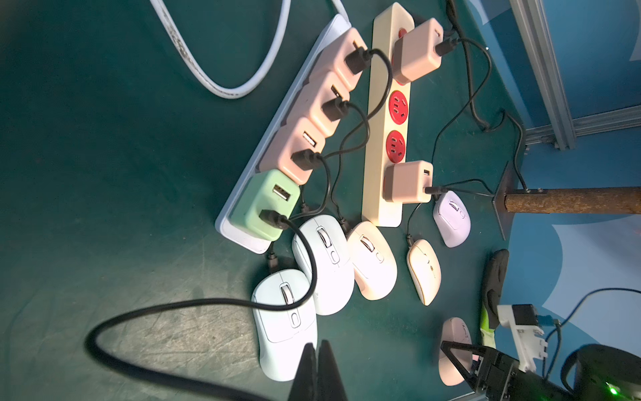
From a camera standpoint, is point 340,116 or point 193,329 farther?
point 193,329

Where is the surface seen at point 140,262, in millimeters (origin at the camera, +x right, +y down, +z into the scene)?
(-128, 30, 163)

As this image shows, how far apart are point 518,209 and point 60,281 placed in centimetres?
78.7

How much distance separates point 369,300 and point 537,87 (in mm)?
636

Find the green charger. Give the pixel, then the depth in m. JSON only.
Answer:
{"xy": [263, 205], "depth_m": 0.141}

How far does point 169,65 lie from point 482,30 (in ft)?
1.91

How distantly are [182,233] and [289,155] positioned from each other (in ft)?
0.34

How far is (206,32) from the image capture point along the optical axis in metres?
0.18

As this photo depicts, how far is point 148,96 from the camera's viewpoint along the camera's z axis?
6.29 inches

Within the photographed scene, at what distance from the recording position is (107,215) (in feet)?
0.50

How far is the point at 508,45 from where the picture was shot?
18.36 inches

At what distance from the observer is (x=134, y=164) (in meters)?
0.16

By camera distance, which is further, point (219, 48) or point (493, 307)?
point (493, 307)

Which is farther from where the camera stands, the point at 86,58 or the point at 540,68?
the point at 540,68

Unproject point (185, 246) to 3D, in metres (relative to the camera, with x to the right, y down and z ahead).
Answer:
(-0.104, 0.022, 0.178)

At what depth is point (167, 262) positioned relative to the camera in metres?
0.17

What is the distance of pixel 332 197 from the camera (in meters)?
0.26

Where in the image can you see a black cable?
(174, 305)

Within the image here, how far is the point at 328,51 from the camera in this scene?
0.18 m
